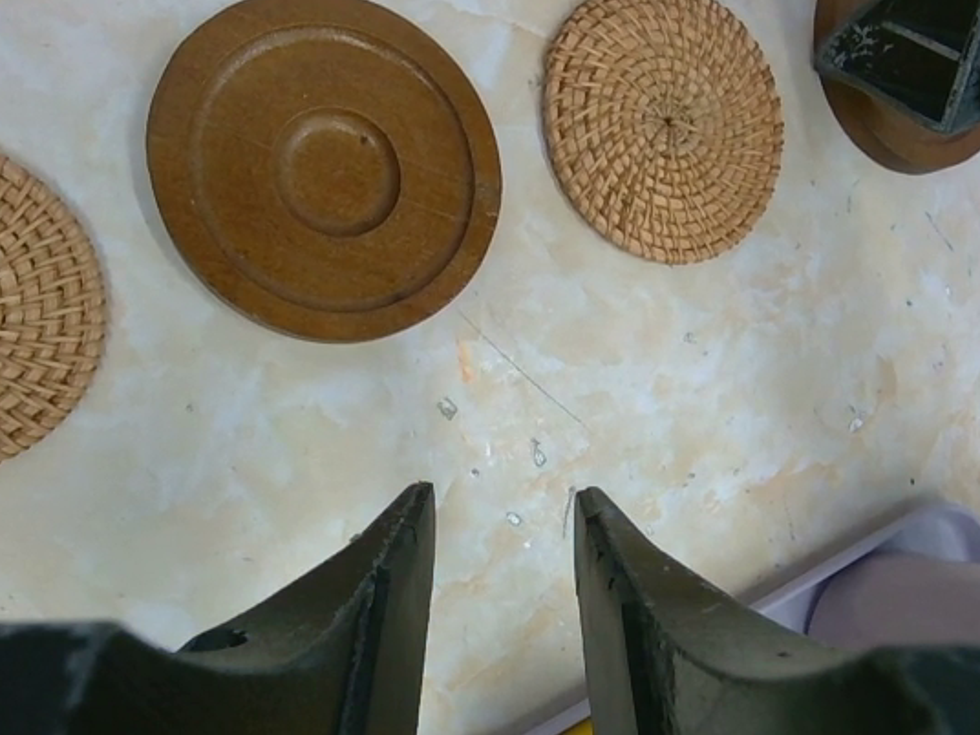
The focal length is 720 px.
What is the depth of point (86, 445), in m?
0.210
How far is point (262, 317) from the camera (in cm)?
21.9
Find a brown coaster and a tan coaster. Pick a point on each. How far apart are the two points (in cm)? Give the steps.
Brown coaster: at (322, 156), depth ≈ 22.6 cm
Tan coaster: at (664, 128), depth ≈ 27.1 cm
Gap across the image ≈ 12.2 cm
Depth gap = 27.1 - 22.6 = 4.5 cm
Distance = √(gap across the image² + depth gap²) = √(12.2² + 4.5²) = 13.0 cm
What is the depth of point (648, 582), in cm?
9.3
